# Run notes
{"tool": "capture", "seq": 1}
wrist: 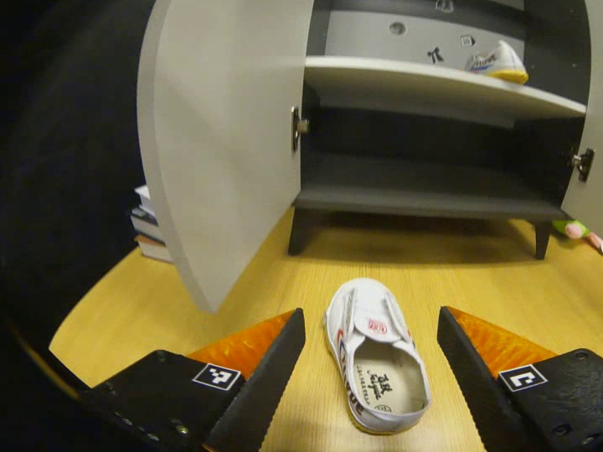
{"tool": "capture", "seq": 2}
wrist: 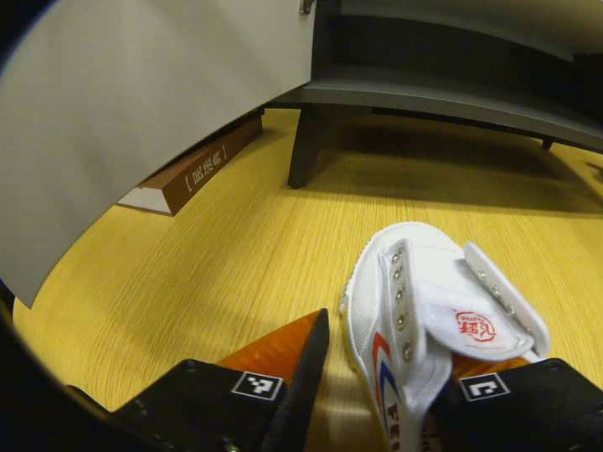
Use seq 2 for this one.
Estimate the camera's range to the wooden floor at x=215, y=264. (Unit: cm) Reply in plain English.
23.4 centimeters from the camera.
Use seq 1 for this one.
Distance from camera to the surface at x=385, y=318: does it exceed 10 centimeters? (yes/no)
yes
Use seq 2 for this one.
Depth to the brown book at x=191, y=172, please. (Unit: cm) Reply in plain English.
30.6 centimeters from the camera.
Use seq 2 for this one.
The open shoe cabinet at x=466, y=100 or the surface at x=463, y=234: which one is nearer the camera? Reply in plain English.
The open shoe cabinet at x=466, y=100 is closer.
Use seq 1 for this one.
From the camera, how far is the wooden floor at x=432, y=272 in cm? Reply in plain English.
I'd say 39.9 centimeters.
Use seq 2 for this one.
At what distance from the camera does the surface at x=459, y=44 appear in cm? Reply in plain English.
Maybe 30.6 centimeters.
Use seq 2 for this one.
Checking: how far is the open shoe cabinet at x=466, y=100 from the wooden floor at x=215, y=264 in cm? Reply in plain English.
It's about 28.9 centimeters.
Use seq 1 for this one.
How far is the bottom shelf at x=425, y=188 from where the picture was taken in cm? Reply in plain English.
The depth is 41.1 centimeters.
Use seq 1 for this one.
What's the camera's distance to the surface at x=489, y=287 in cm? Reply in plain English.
About 34.0 centimeters.
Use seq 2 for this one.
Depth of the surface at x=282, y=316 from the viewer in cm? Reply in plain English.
It's 18.8 centimeters away.
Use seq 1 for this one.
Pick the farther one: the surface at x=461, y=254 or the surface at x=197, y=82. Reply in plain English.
It would be the surface at x=461, y=254.
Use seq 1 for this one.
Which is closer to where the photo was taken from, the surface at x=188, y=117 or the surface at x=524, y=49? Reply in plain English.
The surface at x=188, y=117 is nearer.
